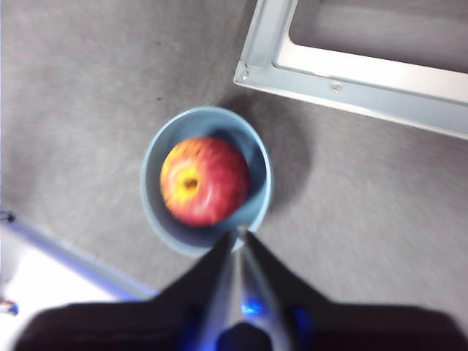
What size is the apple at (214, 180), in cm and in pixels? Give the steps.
True size ≈ 7.5 cm
Edge pixels: (160, 185), (249, 177)
Size in the image = √((249 - 160)² + (185 - 177)²) = 89 px
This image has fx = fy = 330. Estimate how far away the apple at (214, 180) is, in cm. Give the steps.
Depth = focal length · true size / size in the image = 330 · 7.5 / 89 = 27.8 cm
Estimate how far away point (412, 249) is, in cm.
26.1
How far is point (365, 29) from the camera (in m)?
0.28
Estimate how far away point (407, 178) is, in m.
0.26
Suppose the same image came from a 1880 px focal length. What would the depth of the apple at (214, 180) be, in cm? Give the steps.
Depth = focal length · true size / size in the image = 1880 · 7.5 / 89 = 158.4 cm
